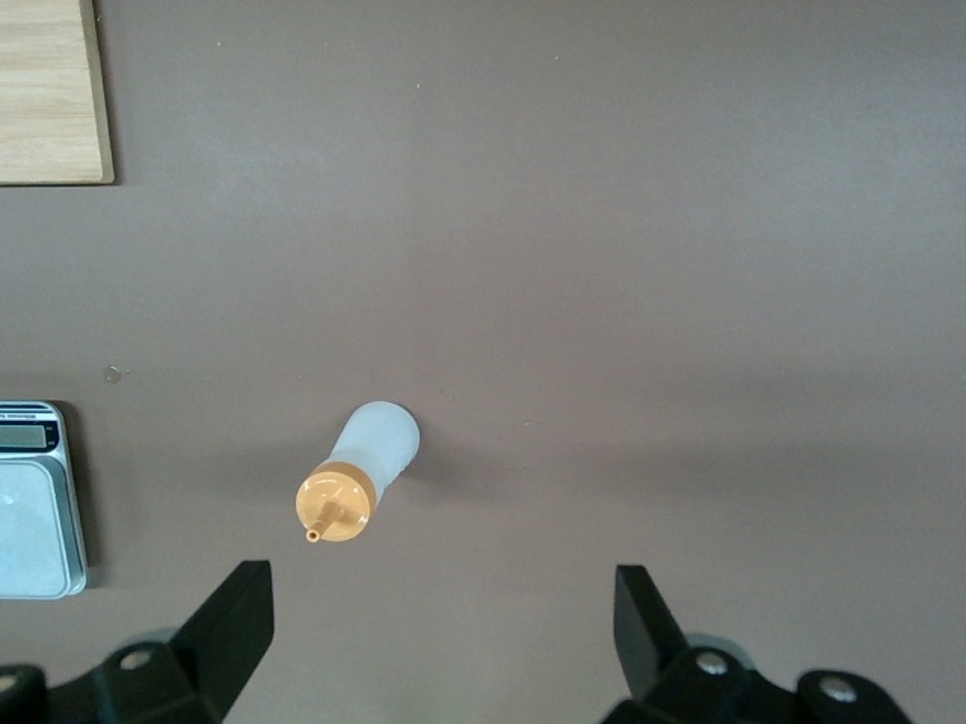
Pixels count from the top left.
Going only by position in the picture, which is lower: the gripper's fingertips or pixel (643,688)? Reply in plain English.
In the picture, pixel (643,688) appears lower than the gripper's fingertips.
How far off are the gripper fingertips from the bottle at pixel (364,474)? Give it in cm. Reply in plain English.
The bottle at pixel (364,474) is located 26.4 cm from the end effector's fingertips.
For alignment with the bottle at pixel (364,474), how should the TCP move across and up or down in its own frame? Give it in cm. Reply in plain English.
To center the bottle at pixel (364,474) on the tool axis, the gripper moves 7.4 cm to the left and 4.8 cm down.
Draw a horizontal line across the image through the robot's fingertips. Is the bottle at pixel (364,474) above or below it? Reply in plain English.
The bottle at pixel (364,474) appears above the robot's fingertips in the image.
